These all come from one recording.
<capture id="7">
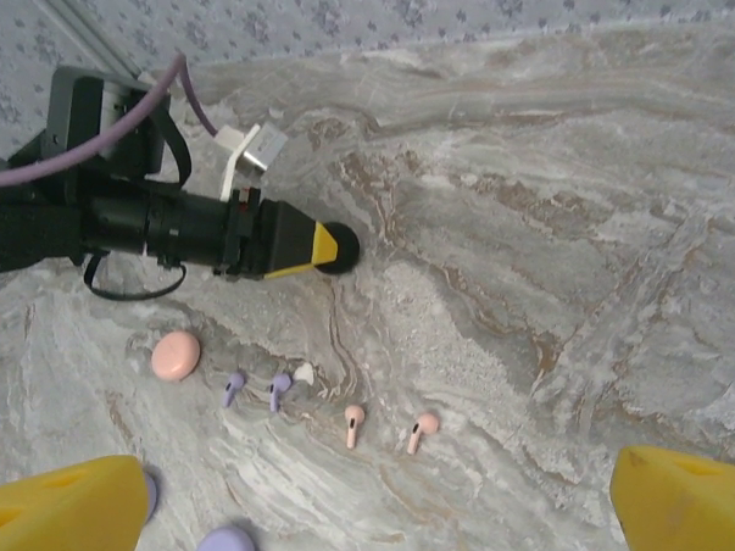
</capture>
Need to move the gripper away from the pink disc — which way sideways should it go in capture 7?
right

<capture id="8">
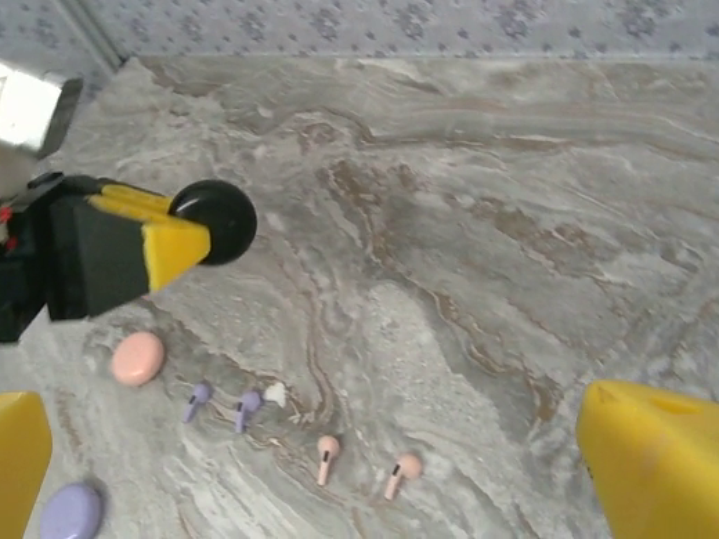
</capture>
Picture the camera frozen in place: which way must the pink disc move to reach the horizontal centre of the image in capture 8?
right

